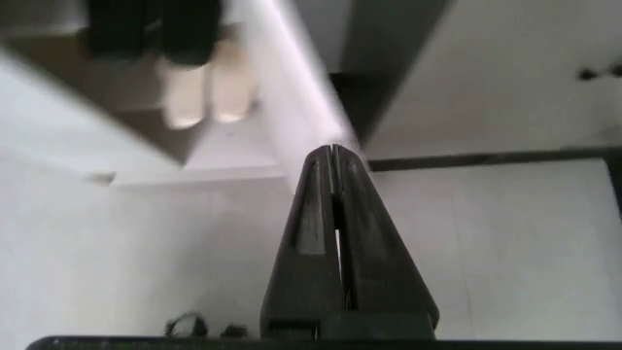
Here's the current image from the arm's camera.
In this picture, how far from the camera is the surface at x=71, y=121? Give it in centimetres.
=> approximately 54.4 cm
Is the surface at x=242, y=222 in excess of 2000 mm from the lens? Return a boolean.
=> false
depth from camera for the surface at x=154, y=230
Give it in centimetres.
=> approximately 100.9 cm
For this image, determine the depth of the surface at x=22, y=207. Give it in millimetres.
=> approximately 999 mm
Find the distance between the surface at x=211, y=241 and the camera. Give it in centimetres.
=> approximately 101.6 cm
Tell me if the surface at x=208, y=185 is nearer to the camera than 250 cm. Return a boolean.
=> true
